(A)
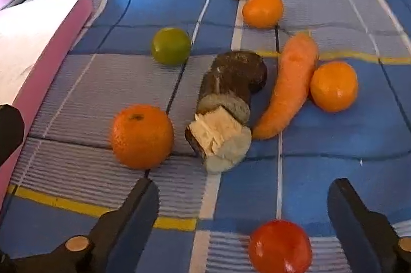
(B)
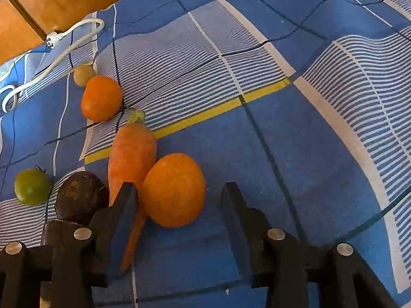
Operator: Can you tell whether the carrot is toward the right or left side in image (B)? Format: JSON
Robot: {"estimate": "left"}
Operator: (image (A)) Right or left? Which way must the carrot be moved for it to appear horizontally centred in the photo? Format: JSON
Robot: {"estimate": "left"}
